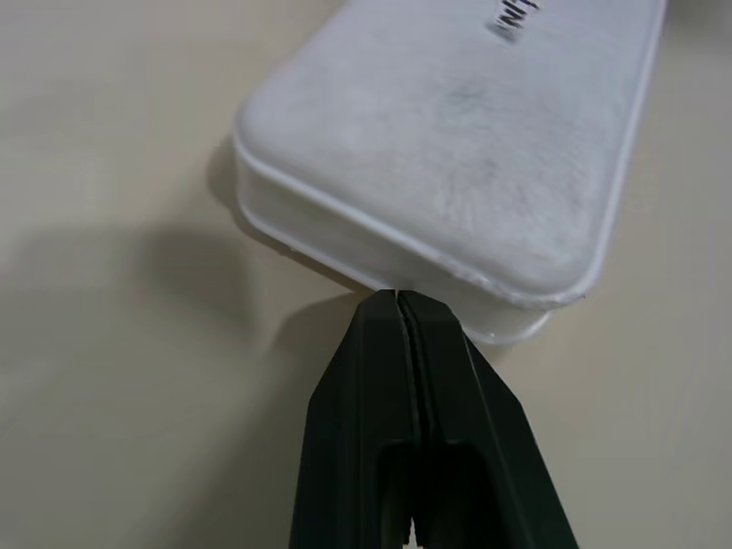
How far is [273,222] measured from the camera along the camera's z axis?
100mm

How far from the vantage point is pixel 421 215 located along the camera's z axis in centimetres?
8.4

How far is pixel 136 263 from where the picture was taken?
10.4 centimetres

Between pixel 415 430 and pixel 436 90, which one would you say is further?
pixel 436 90

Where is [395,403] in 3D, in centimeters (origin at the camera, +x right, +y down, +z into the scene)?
(0.4, 1.7, 6.0)

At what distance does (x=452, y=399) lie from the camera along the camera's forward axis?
0.199ft

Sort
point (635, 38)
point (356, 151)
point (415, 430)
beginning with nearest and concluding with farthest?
point (415, 430), point (356, 151), point (635, 38)

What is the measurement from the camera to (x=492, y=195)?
0.09 meters

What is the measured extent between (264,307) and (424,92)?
60 mm

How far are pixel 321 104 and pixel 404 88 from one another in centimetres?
1.9

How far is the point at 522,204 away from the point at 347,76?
47 mm

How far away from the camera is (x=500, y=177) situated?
0.09 meters

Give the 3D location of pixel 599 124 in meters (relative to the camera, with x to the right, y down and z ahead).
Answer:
(0.054, -0.035, 0.104)

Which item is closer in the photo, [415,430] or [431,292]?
[415,430]

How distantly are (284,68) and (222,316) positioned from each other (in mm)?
57

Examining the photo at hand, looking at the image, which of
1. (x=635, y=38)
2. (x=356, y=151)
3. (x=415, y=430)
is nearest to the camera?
(x=415, y=430)

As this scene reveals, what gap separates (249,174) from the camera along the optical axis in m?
0.09

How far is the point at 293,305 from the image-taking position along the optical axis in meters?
0.10

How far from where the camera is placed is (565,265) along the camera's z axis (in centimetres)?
8.2

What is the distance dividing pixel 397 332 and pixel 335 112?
4.9 centimetres

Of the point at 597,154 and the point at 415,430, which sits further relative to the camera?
the point at 597,154

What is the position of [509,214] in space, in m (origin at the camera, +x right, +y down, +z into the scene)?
(0.027, -0.012, 0.086)
